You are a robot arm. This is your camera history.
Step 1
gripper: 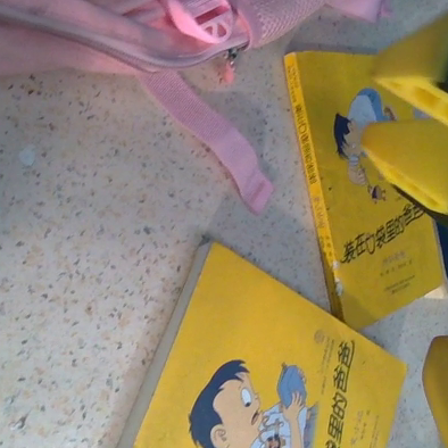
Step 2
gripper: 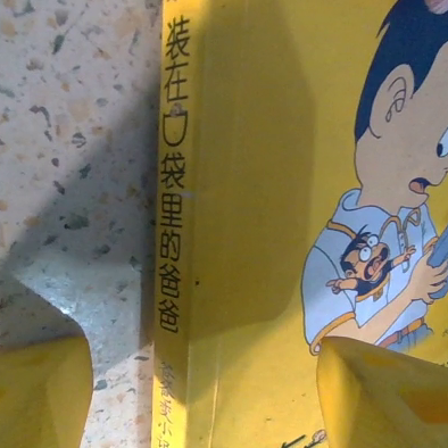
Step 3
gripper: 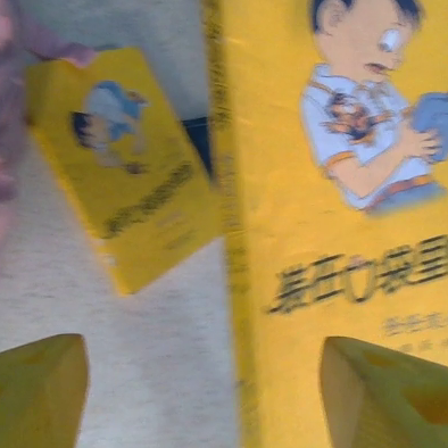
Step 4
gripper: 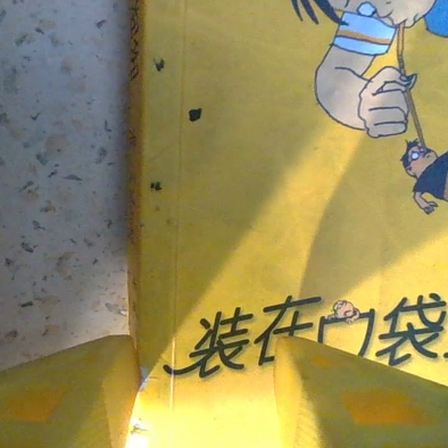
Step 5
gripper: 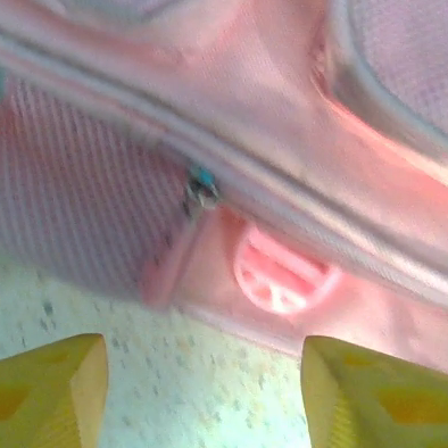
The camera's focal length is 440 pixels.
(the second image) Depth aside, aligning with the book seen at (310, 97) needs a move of 2.0 centimetres right and 5.2 centimetres up.
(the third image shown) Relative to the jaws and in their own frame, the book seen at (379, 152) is 6.7 centimetres right, 1.1 centimetres up and 9.2 centimetres forward.
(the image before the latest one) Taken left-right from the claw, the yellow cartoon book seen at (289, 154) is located 1.7 centimetres right.
